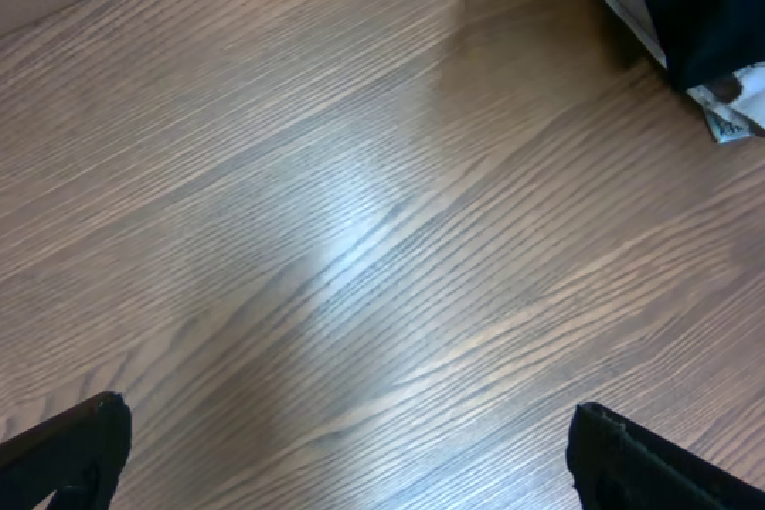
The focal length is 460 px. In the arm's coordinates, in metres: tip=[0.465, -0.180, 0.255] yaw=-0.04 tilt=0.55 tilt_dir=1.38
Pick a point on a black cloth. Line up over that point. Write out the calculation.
Black cloth: pixel (721, 36)
Where the gripper would land: (319, 329)
Error right in the image ≈ 0.275 m
Error up in the image ≈ 0.209 m
Image right, in the arm's axes = (cos(yaw), sin(yaw)) = (cos(-0.04), sin(-0.04)) = (0.999, -0.040)
Image up, in the arm's axes = (-sin(yaw), cos(yaw)) = (0.040, 0.999)
Move = error right · image right + error up · image up = 0.275 · (0.999, -0.040) + 0.209 · (0.040, 0.999) = (0.283, 0.198) m
Target = tip + move = (0.465, -0.180) + (0.283, 0.198) = (0.748, 0.018) m
Distance to move = √(0.283² + 0.198²) = 0.345 m
Lined up before the move (within 0.02 m)? 0.345 ≥ 0.02, so no
